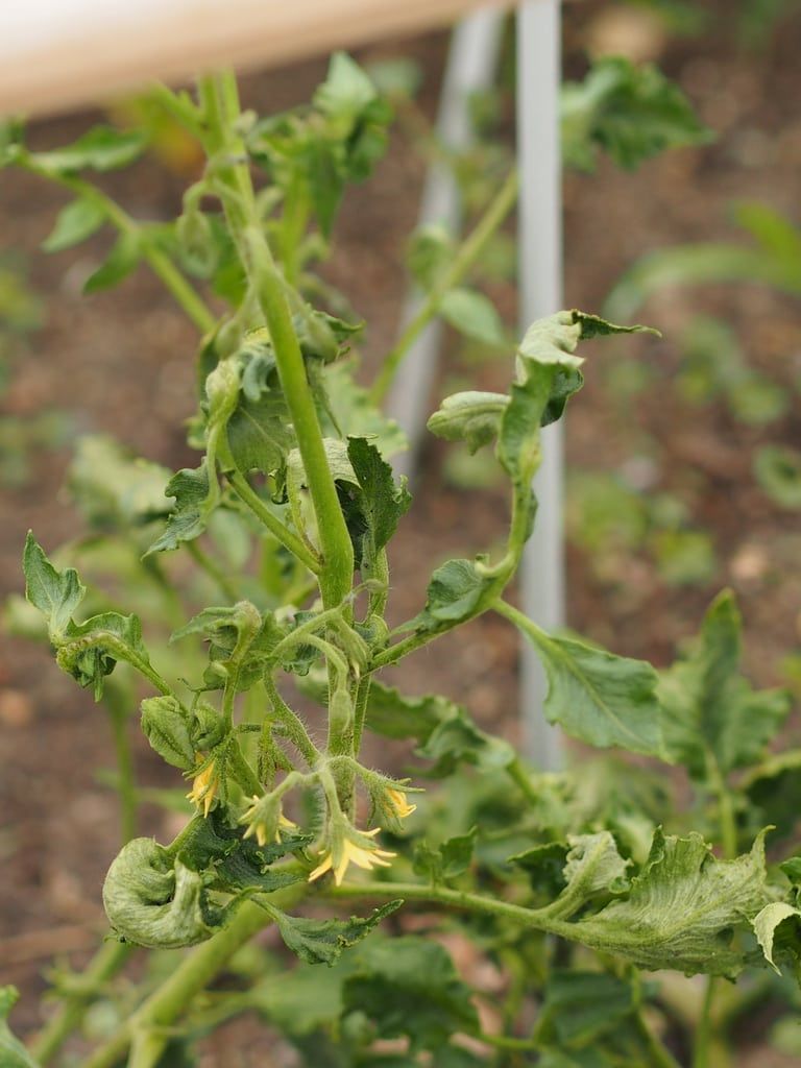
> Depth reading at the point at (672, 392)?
Its depth is about 91.9 cm.
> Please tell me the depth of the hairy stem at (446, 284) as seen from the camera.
Roughly 61.7 cm from the viewpoint.
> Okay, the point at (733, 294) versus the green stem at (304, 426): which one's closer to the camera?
The green stem at (304, 426), by the look of it.
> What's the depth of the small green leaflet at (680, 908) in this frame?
45.0 cm.
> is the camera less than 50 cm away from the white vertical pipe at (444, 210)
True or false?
False
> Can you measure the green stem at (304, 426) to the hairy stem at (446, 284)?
About 21.0 cm.
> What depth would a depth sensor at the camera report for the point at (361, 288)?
Its depth is about 98.4 cm.
